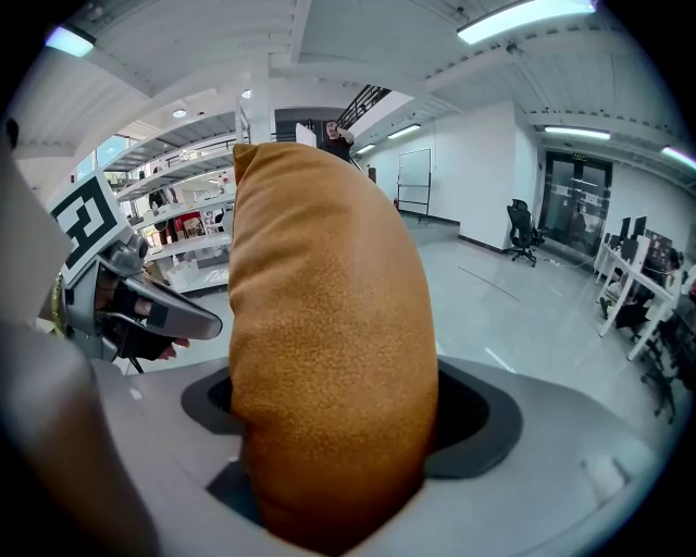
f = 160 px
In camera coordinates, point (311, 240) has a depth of 0.07 m.
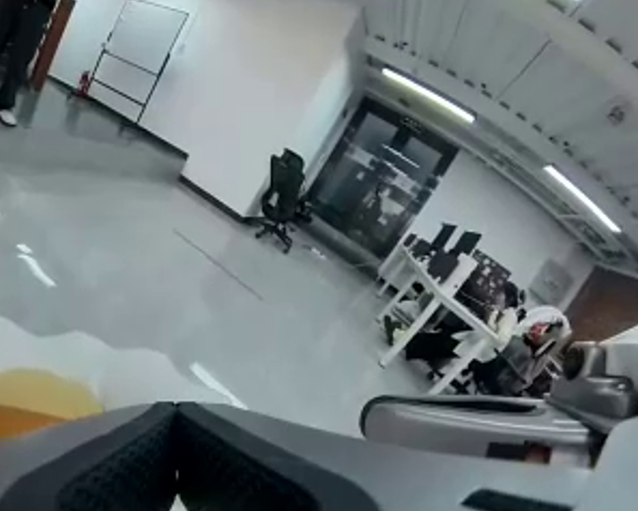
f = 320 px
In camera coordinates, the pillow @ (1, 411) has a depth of 0.33 m.
